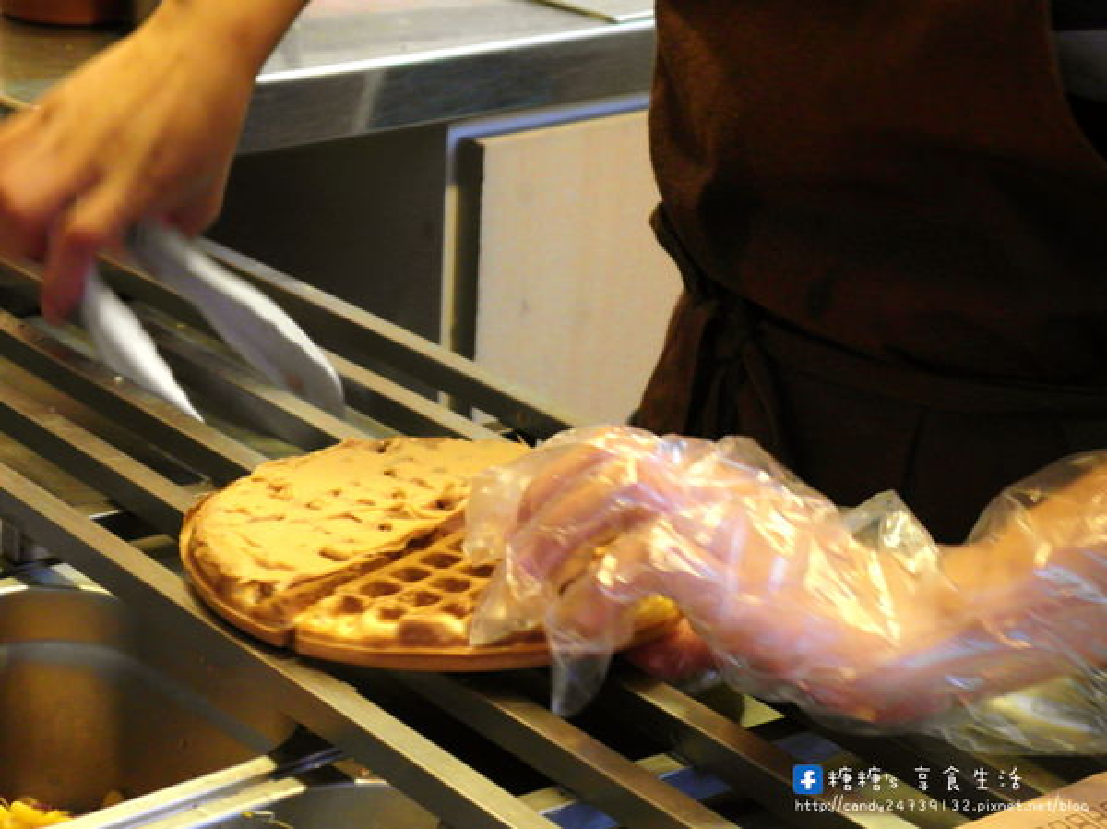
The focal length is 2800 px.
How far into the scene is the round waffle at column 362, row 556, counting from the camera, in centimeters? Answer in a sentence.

Along the camera's viewing axis, the round waffle at column 362, row 556 is 103.4 cm out.

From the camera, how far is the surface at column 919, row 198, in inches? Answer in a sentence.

The distance from the camera to the surface at column 919, row 198 is 42.6 in.

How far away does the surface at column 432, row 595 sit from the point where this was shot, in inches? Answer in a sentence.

Looking through the camera, the surface at column 432, row 595 is about 40.0 in away.

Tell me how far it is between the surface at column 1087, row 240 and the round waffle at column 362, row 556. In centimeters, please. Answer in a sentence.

Between the surface at column 1087, row 240 and the round waffle at column 362, row 556, the distance is 29.9 cm.

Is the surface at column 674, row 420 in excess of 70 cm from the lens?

yes

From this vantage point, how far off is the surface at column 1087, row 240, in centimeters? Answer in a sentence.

The estimated depth of the surface at column 1087, row 240 from the camera is 106.2 cm.

